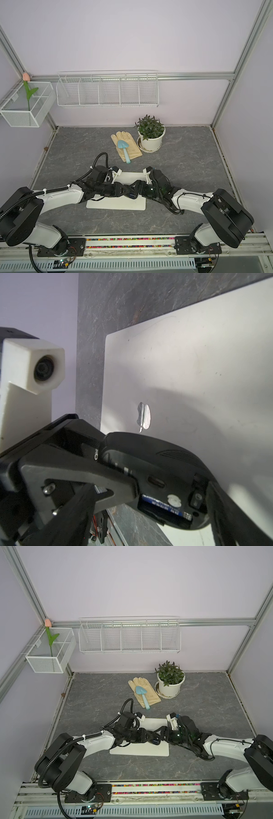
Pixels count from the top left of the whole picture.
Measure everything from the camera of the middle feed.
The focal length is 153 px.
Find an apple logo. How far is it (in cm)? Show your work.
Location: (144, 417)
Opposite edges: (143, 428), (144, 403)
Apparent size = sqrt((144 - 143)**2 + (428 - 403)**2) = 25 px
Real size ~ 2.9 cm
Depth = focal length * real size / apparent size = 153 * 2.9 / 25 = 17.7 cm
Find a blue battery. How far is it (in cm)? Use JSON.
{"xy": [160, 504], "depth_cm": 10.8}
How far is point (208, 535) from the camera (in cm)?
13.1
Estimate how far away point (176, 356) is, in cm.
14.1
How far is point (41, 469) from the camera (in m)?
0.099
